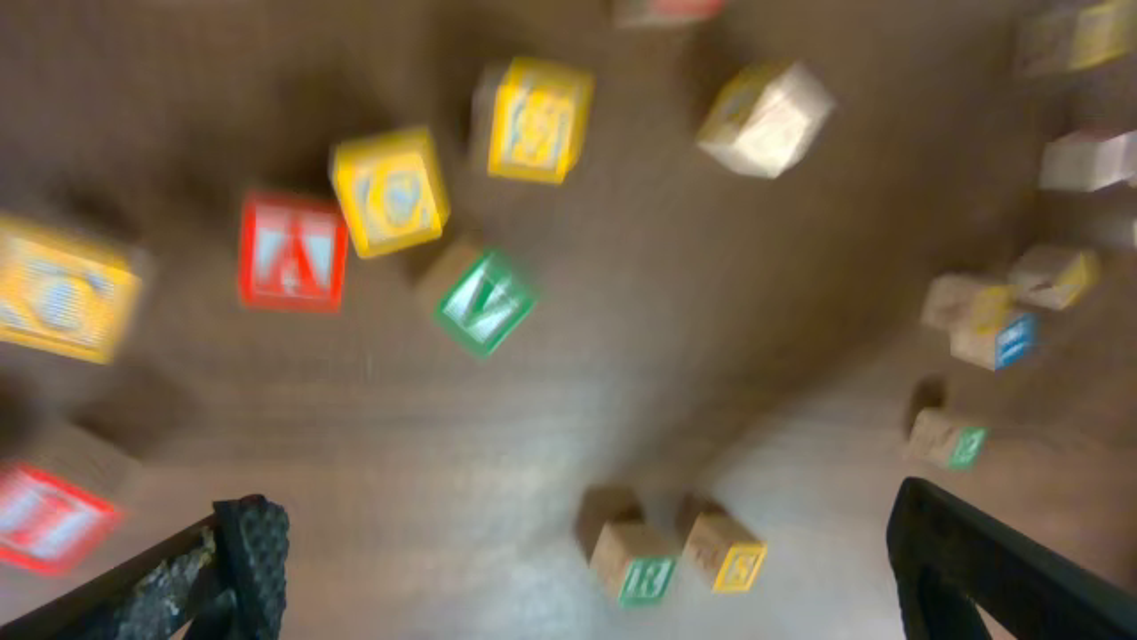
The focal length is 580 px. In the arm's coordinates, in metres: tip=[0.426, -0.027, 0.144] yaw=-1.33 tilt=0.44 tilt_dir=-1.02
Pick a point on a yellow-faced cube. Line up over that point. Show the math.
Yellow-faced cube: pixel (384, 166)
Spot straight below the gripper: (416, 299)
Gap right in the image ≈ -0.008 m
Gap up in the image ≈ 0.049 m
Image right, in the arm's axes = (cos(yaw), sin(yaw)) = (cos(-1.33), sin(-1.33)) = (0.238, -0.971)
Image up, in the arm's axes = (-sin(yaw), cos(yaw)) = (0.971, 0.238)
Move = gap right × image right + gap up × image up = -0.008 × (0.238, -0.971) + 0.049 × (0.971, 0.238) = (0.046, 0.019) m
New position = tip + move = (0.426, -0.027) + (0.046, 0.019) = (0.472, -0.008) m
Length of the move = √(0.046² + 0.019²) = 0.050 m
Lined up before moving (within 0.02 m)? 0.050 ≥ 0.02, so no
